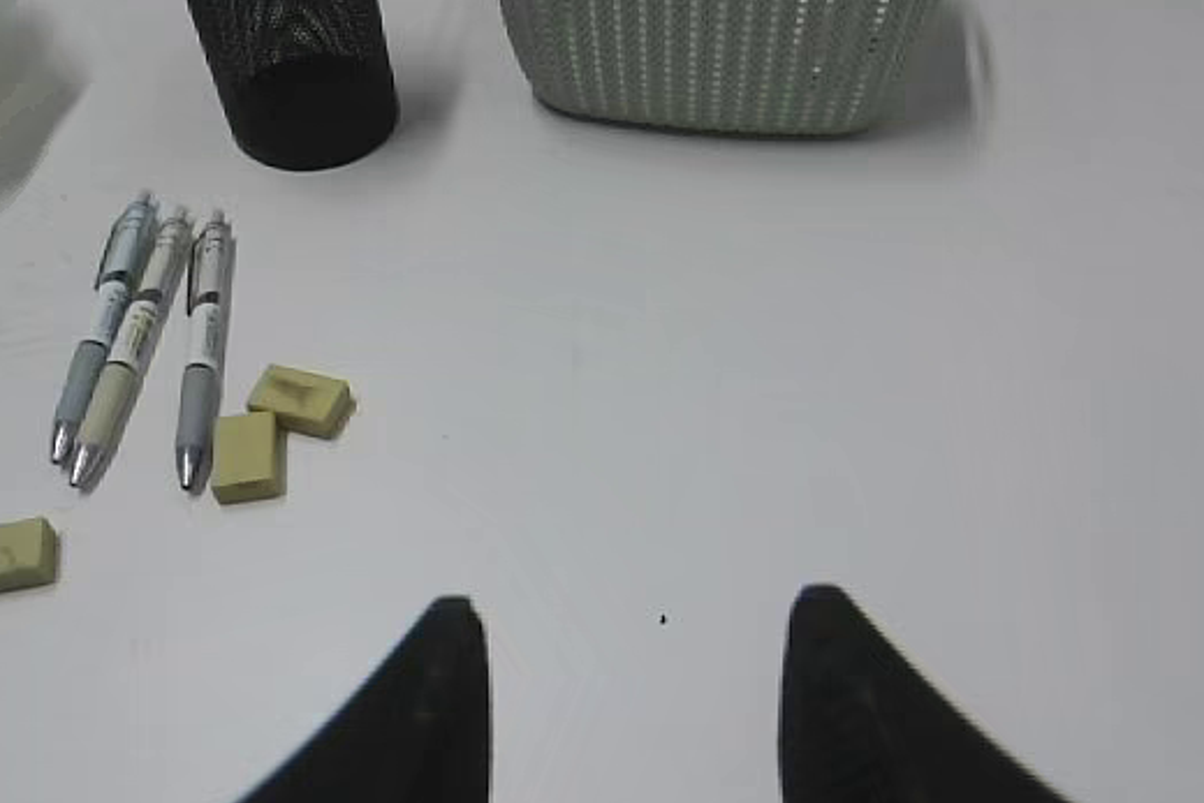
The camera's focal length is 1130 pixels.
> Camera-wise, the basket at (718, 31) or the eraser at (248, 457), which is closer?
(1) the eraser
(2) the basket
1
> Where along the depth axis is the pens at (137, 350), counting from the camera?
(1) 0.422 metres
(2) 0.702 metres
1
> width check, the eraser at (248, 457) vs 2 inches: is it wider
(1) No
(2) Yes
1
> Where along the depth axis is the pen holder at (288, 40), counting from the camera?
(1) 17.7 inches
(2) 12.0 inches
1
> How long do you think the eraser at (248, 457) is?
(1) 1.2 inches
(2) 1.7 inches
1
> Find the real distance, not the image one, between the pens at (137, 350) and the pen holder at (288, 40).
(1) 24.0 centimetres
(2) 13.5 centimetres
2
